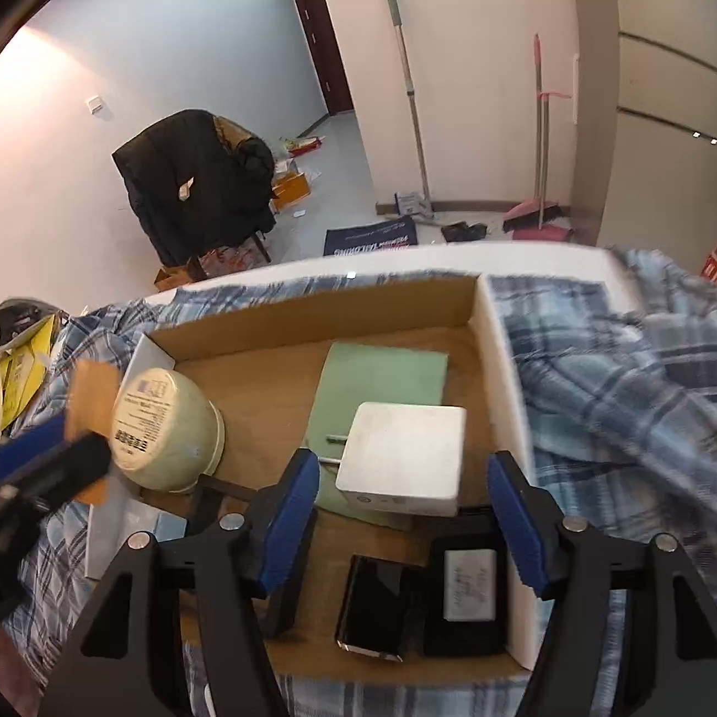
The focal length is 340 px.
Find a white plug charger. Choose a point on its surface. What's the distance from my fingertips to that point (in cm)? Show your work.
Where the fingertips would meet: at (402, 462), depth ≈ 12.9 cm
White plug charger: at (404, 458), depth ≈ 13.3 cm
Ahead = object depth - fingertip depth = 13.3 - 12.9 = 0.4 cm
Right of the fingertips ≈ 0.1 cm
Down from the fingertips ≈ 0.0 cm
Straight-line distance = sqrt(ahead^2 + right^2 + down^2) = sqrt(0.4^2 + 0.1^2 + 0.0^2) = 0.4 cm
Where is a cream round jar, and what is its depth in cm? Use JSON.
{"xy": [164, 431], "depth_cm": 14.3}
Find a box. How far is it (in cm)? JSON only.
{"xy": [313, 315], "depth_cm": 19.4}
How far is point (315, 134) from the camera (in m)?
2.83
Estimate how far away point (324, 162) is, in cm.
226.1
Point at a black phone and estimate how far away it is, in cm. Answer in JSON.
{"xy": [374, 607], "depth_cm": 10.7}
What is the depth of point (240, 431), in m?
0.19
